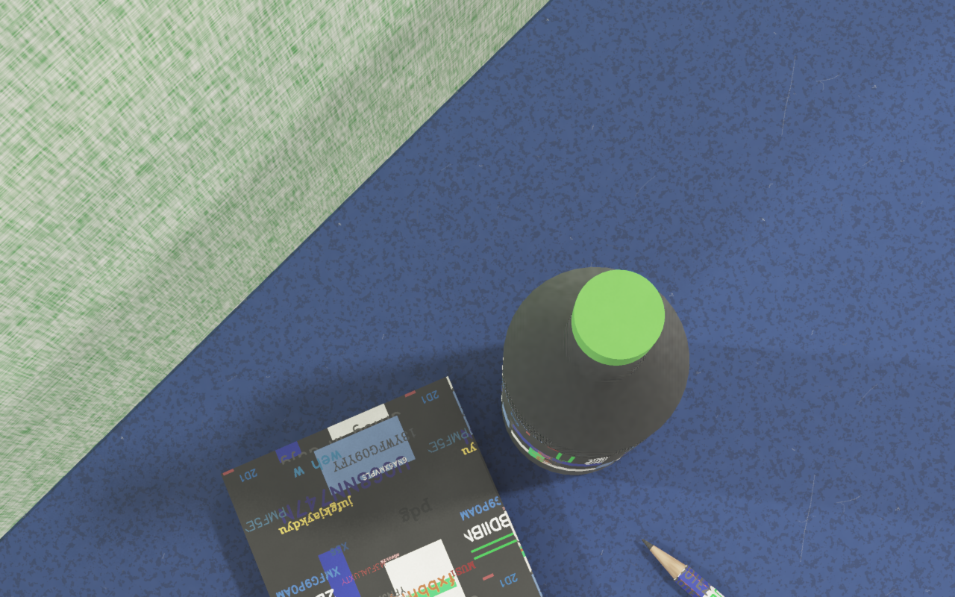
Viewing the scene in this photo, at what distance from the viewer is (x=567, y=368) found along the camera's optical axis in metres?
0.555

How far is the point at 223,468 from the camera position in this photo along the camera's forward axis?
784 mm

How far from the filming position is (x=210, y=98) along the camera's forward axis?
3.170 feet

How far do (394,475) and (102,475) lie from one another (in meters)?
0.157

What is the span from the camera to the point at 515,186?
80.7 centimetres

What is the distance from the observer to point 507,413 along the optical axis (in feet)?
2.272

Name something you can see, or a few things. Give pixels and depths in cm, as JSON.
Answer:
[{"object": "bottle", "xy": [591, 369], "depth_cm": 52.8}]

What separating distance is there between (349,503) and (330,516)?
1.2cm

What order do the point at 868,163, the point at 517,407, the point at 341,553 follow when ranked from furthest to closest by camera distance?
the point at 868,163
the point at 341,553
the point at 517,407

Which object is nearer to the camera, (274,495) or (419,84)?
(274,495)

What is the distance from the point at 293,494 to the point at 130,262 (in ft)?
1.265

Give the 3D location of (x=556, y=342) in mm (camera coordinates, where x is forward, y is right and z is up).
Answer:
(559, 30, -17)

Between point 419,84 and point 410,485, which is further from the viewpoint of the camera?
point 419,84

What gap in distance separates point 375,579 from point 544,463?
104 mm

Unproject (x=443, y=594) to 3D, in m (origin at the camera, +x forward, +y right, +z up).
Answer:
(0.749, -0.017, -0.149)

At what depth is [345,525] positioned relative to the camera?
756 millimetres

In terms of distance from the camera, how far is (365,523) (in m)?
0.756

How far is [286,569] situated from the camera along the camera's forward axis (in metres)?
0.752
